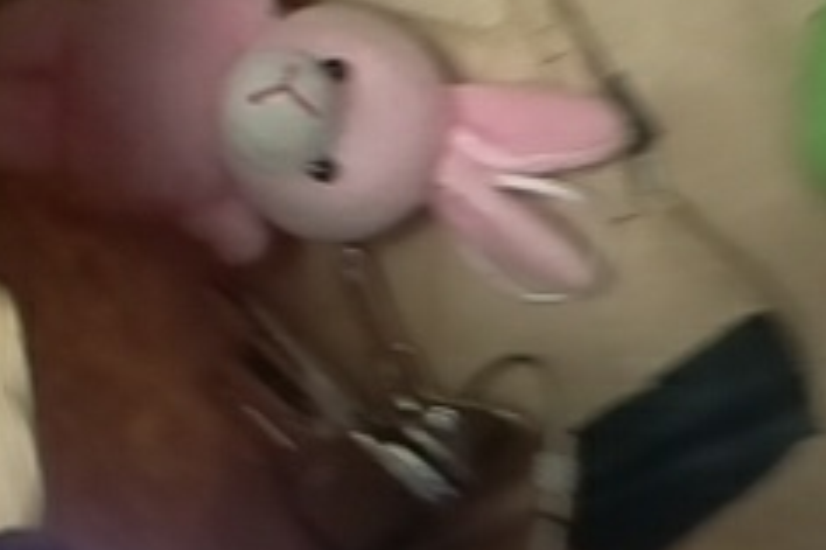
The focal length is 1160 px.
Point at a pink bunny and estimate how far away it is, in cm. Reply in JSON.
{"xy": [229, 117], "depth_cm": 17.0}
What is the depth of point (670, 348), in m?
0.206
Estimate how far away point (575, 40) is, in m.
0.199
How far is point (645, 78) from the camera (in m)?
0.202
